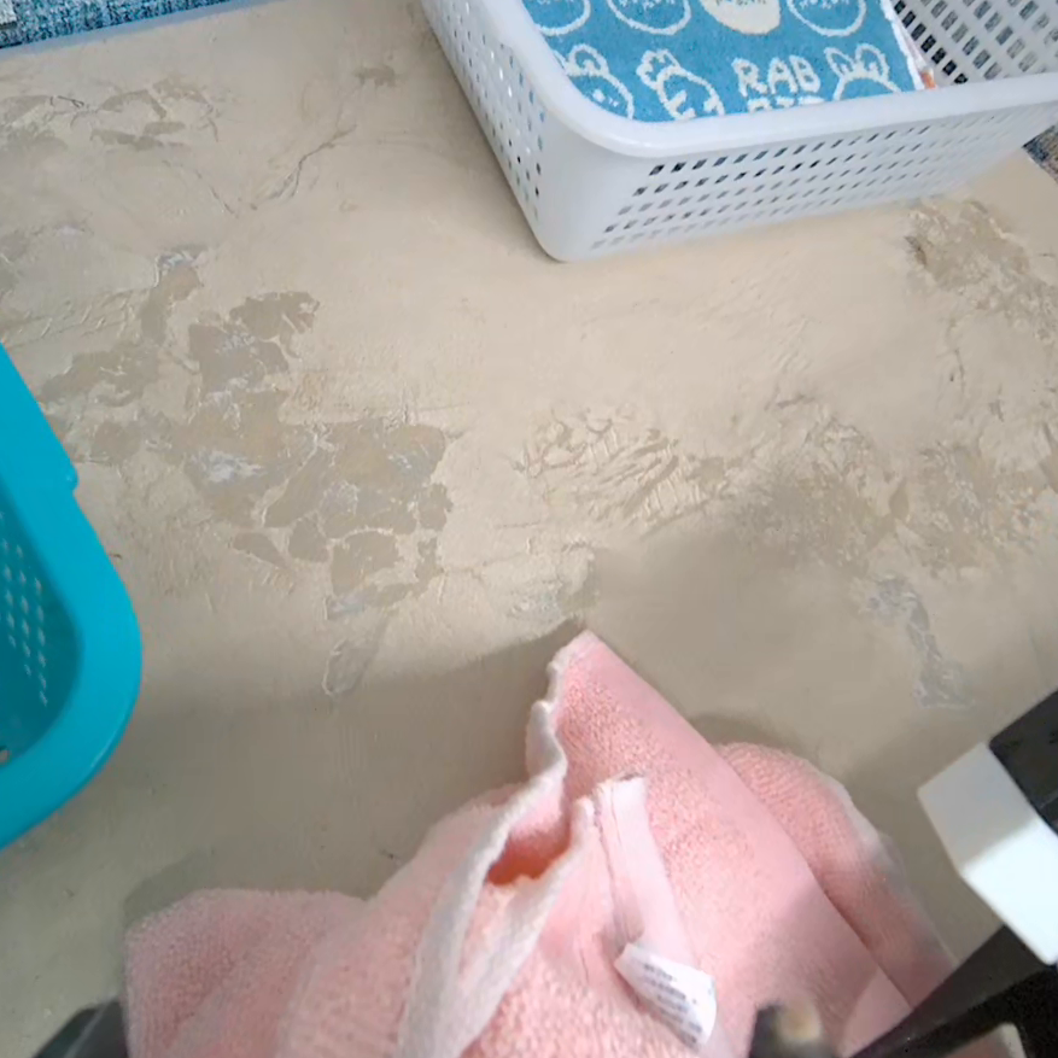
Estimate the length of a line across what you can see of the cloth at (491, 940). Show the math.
Actual size ≈ 25.6 cm
Edges: (130, 940), (935, 940)
Size in the image = 935 − 130 = 805 px
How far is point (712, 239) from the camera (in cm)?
42.9
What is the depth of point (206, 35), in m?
0.43
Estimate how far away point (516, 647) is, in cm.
31.1
